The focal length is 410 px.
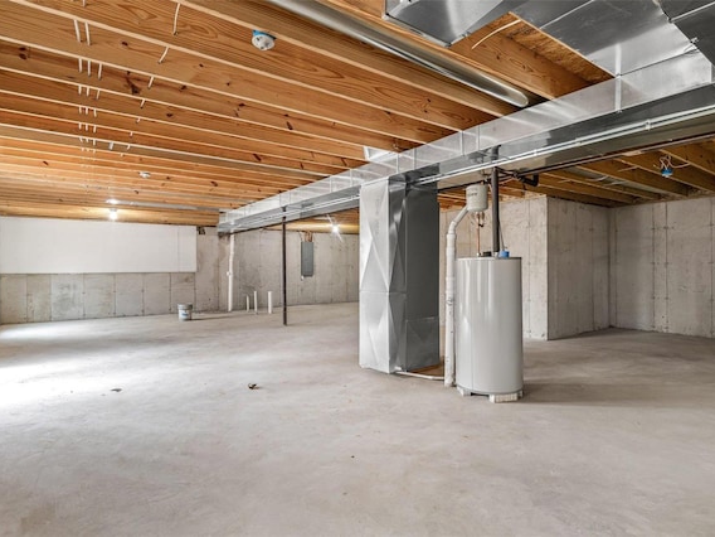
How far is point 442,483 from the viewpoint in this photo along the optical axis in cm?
214

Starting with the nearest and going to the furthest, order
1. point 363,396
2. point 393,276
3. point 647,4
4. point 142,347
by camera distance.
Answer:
point 647,4 < point 363,396 < point 393,276 < point 142,347

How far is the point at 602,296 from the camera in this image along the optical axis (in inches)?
289

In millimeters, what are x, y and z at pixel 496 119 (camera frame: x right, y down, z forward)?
(1088, -1166, 3218)

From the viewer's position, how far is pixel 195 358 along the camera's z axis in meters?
5.10

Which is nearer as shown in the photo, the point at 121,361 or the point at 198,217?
the point at 121,361

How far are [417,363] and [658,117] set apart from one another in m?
2.97

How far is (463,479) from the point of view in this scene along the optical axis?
7.13 feet

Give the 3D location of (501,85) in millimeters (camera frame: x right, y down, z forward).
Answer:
(915, -1162, 2611)

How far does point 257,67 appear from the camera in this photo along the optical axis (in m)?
2.32

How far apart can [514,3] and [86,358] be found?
582 centimetres

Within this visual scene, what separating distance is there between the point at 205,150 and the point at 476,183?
2710 mm

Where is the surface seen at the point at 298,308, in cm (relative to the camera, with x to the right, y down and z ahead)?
(-154, 104, 1089)

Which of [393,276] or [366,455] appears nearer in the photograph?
[366,455]

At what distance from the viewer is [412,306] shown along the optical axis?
4.39m

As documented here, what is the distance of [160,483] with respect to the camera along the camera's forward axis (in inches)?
84.8

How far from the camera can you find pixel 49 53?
2496 mm

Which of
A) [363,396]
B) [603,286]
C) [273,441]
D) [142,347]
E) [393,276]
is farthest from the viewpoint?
[603,286]

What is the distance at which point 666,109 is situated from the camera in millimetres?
2426

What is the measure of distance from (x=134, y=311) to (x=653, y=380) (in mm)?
9944

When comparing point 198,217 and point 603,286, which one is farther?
point 198,217

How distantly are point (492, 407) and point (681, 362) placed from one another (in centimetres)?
304

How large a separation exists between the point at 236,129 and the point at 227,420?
235cm
